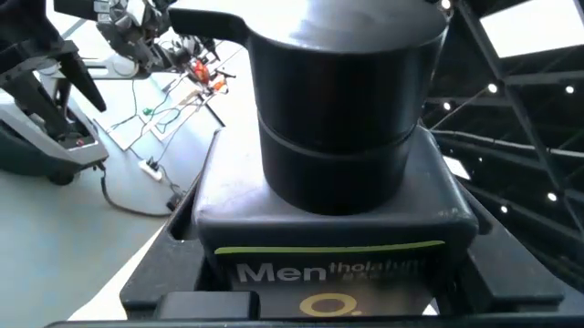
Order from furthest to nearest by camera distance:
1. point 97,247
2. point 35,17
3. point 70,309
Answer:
1. point 97,247
2. point 70,309
3. point 35,17

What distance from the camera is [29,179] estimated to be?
51.90 inches

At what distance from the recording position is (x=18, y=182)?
1266 mm

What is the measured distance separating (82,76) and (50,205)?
4.070 ft

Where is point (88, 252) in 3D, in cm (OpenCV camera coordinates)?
(-89.7, 40.8, 130.4)

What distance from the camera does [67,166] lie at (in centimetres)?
119.7

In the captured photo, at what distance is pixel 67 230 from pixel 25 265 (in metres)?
0.241

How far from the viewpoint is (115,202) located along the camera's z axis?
1.648 meters

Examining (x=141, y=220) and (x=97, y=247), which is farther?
(x=141, y=220)

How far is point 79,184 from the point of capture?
1537mm

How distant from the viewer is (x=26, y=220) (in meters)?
1.179

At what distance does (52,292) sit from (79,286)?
102mm

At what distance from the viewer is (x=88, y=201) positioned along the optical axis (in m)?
1.501

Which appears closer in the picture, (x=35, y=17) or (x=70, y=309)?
(x=35, y=17)

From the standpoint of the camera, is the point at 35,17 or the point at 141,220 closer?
the point at 35,17

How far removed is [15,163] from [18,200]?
157 millimetres

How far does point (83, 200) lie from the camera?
1480 mm

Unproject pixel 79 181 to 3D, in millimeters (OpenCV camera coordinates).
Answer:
(-1110, 108, 1554)

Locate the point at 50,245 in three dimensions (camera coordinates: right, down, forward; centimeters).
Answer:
(-97.0, 34.3, 118.8)

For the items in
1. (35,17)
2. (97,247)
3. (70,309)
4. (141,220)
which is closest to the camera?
(35,17)

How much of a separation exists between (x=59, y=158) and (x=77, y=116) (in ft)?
1.065

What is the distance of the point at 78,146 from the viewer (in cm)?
127.5

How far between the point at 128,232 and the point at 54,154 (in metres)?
0.597
